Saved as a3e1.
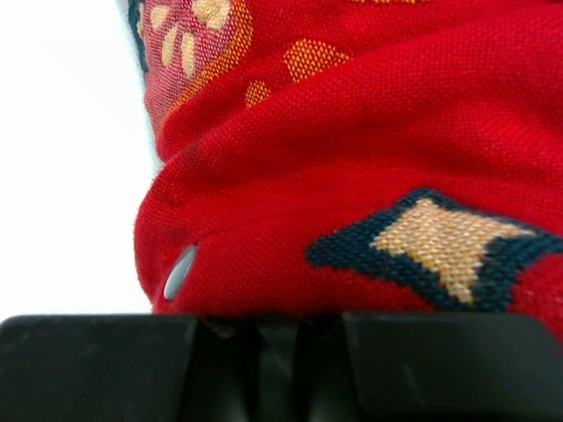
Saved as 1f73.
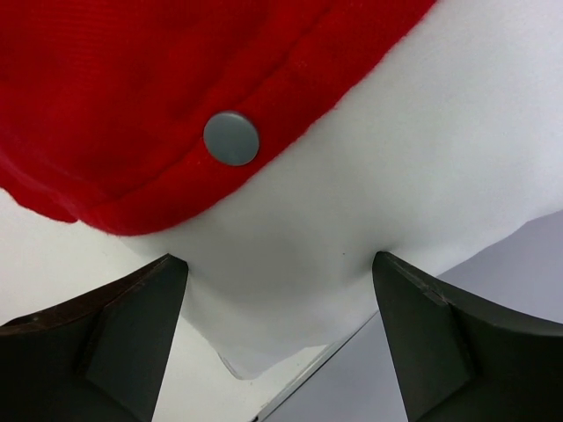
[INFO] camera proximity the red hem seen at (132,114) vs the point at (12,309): The red hem seen at (132,114).
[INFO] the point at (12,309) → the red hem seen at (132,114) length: 22 cm.
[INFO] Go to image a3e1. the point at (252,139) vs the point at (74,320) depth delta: 6 cm.
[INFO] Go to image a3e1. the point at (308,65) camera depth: 10 cm.
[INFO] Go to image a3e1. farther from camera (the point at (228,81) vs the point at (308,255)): The point at (228,81).
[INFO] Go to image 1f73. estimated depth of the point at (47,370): 6 cm.
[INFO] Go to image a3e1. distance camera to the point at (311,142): 9 cm.
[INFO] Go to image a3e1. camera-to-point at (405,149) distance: 9 cm.
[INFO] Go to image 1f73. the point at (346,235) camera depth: 14 cm.
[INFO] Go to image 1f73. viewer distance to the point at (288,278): 15 cm.
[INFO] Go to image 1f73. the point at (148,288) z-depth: 11 cm.
